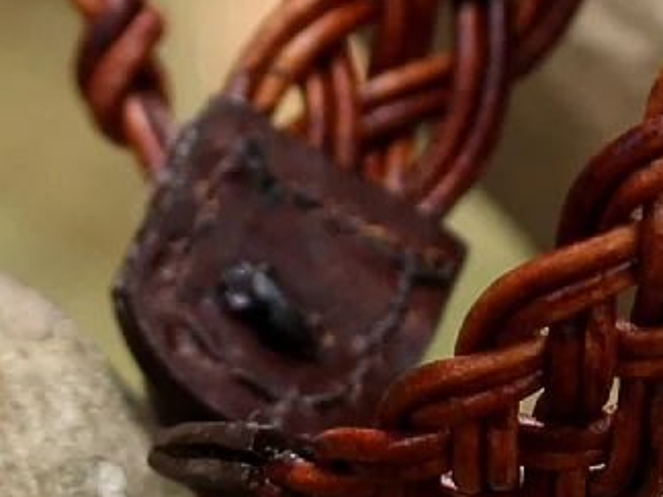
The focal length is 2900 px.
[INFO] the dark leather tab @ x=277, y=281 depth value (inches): 6
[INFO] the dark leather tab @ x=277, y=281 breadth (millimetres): 16
